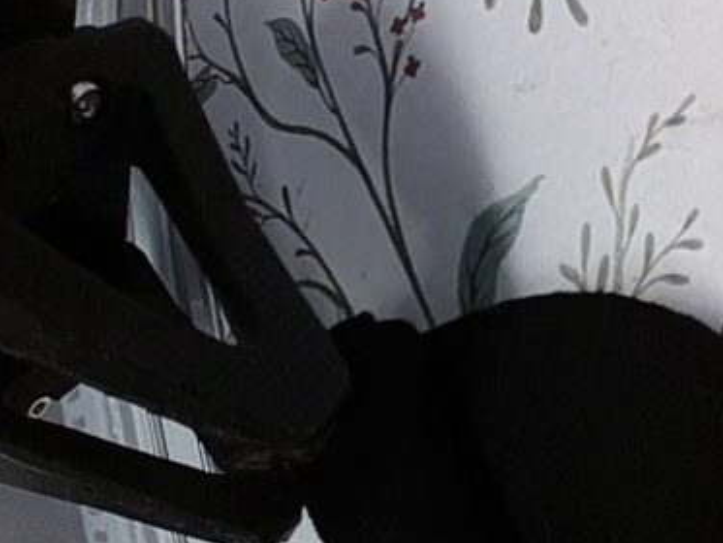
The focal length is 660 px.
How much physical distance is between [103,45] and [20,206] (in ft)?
0.10

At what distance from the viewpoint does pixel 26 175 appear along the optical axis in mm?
93

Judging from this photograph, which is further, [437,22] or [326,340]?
[437,22]

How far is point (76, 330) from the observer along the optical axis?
0.08 metres

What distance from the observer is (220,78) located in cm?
17.1

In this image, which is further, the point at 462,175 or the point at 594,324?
the point at 462,175

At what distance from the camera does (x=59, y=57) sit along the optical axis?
0.10 meters

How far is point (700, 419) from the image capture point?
79mm

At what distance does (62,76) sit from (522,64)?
0.07 metres

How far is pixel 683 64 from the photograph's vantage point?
8.4 cm

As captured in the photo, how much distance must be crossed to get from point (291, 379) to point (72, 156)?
51 millimetres

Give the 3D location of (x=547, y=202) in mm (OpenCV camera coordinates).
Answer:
(29, -11, 100)

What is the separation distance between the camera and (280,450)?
85mm

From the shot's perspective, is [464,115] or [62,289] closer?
[62,289]

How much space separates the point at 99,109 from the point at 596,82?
7.9 cm

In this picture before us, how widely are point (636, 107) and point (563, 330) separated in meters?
0.04

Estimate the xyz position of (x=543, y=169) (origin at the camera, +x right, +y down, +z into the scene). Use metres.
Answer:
(0.029, -0.016, 0.101)

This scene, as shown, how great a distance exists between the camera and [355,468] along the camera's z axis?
0.11 m

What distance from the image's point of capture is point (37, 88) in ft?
0.30

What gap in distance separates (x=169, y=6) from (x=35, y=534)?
263 millimetres

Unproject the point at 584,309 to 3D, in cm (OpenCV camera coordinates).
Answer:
(3.3, 0.6, 9.3)
